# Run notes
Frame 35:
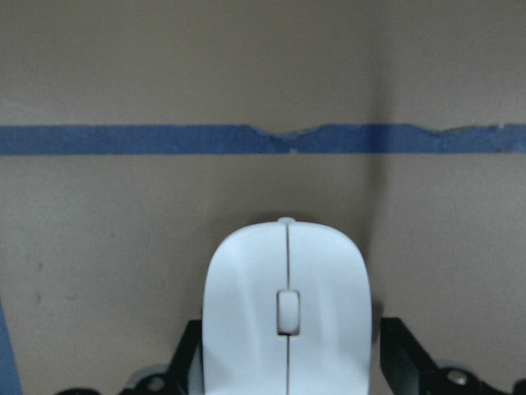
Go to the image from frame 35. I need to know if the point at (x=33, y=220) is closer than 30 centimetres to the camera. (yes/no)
Yes.
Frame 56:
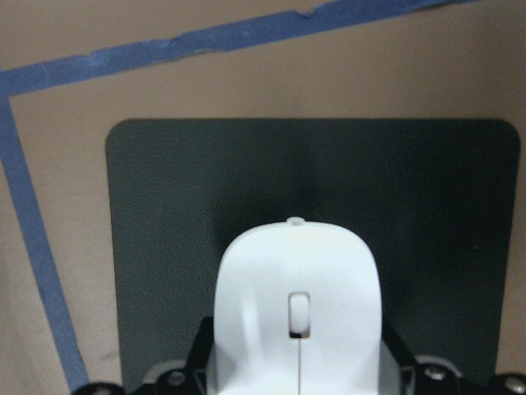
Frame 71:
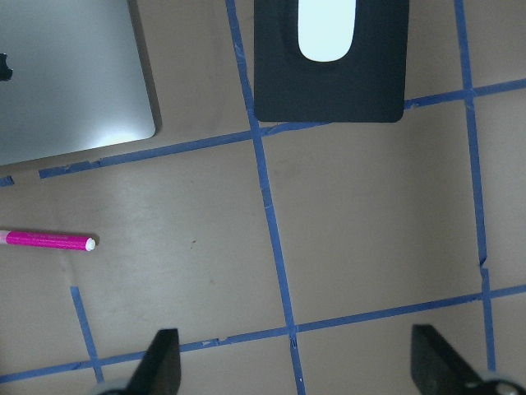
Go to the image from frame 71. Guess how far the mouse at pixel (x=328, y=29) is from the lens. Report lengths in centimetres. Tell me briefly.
Depth: 39.3 centimetres.
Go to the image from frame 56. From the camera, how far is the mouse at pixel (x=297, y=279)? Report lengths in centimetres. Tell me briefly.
Estimated at 12.3 centimetres.
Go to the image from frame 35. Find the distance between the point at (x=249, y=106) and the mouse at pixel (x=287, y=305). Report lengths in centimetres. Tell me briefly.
Best guess: 6.6 centimetres.
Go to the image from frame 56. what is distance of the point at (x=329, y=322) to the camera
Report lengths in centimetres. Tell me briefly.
Roughly 12.4 centimetres from the viewpoint.
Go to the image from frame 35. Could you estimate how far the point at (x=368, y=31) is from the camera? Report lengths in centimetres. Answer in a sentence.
It's about 11.9 centimetres away.
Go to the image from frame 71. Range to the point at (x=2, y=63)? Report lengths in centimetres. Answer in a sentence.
The point at (x=2, y=63) sits about 40.2 centimetres away.
